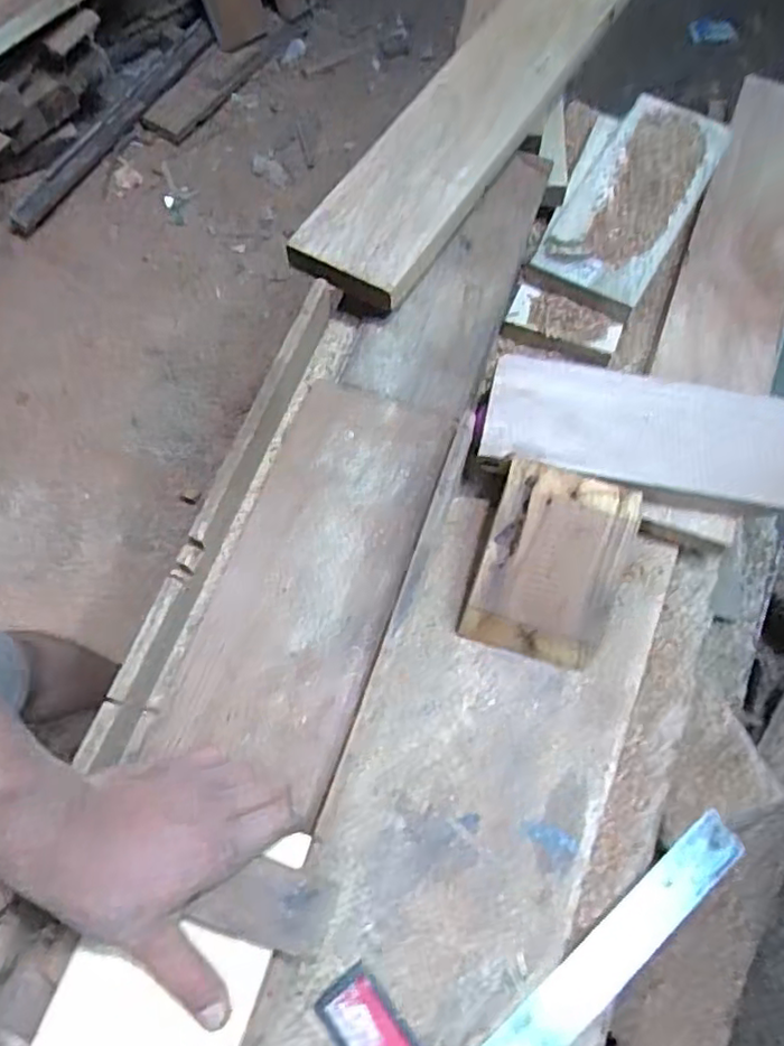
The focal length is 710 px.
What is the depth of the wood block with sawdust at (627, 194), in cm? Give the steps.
Edges: (691, 111), (576, 301)
Real span ≈ 22.3 cm
Apparent span = √((691 − 576)² + (301 − 111)²) = 222 px
Distance from the camera = focal length × real span / apparent span = 710 × 22.3 / 222 = 71.3 cm
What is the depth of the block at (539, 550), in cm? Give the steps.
Edges: (581, 476), (524, 655)
Real span ≈ 14.8 cm
Apparent span = √((581 − 524)² + (655 − 476)²) = 188 px
Distance from the camera = focal length × real span / apparent span = 710 × 14.8 / 188 = 55.9 cm
